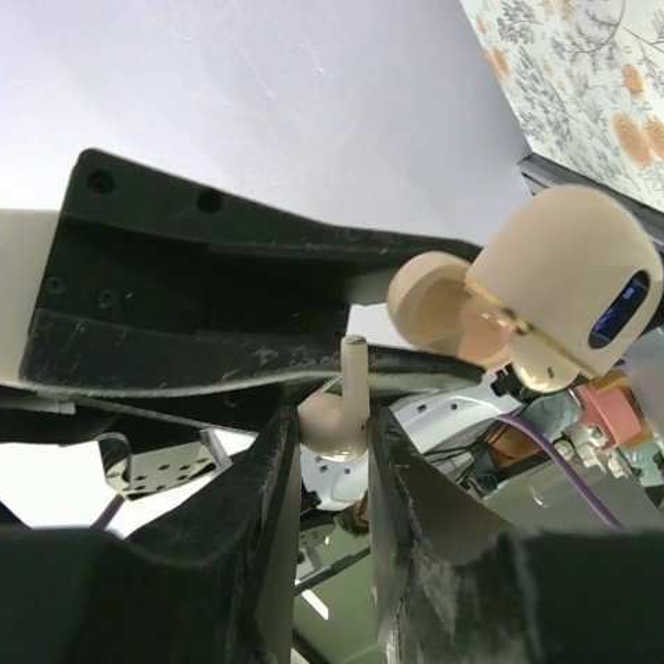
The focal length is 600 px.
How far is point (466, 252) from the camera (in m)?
0.14
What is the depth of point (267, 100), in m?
0.69
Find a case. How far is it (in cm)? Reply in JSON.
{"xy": [566, 284], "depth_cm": 11.2}
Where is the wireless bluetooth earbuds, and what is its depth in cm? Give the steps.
Location: (334, 419)
Endpoints: (307, 397), (370, 397)
Apparent size = 370 − 307 = 63 px
Physical size ≈ 1.5 cm
Depth = focal length × physical size / apparent size = 600 × 1.5 / 63 = 14.3 cm
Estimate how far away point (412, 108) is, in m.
0.71
